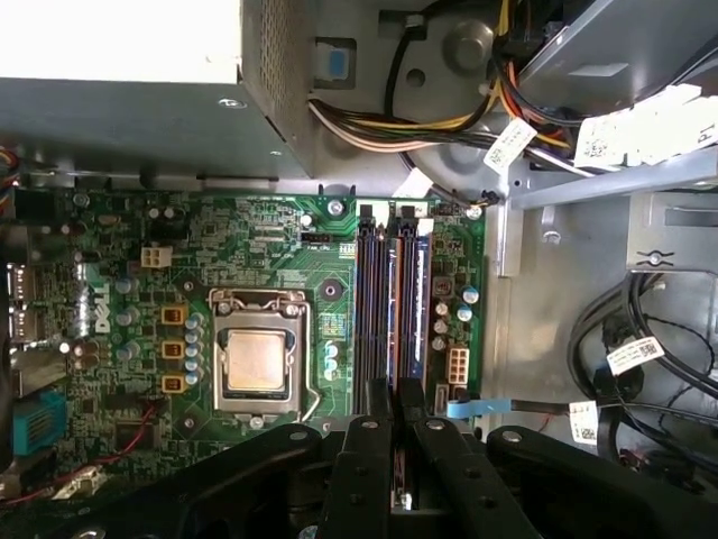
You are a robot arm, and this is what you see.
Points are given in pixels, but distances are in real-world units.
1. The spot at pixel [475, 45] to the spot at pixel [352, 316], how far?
158 millimetres.
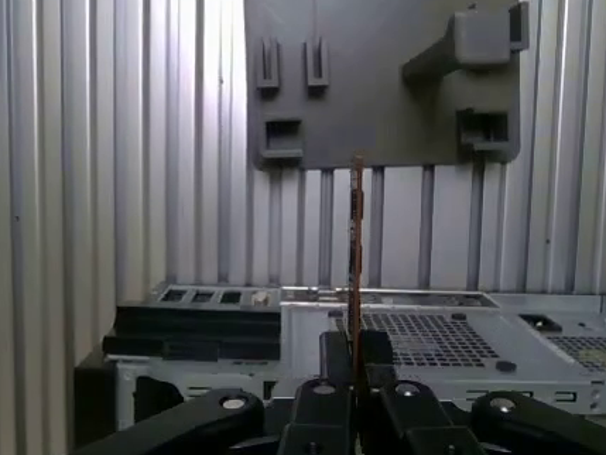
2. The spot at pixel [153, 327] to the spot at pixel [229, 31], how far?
232 millimetres.
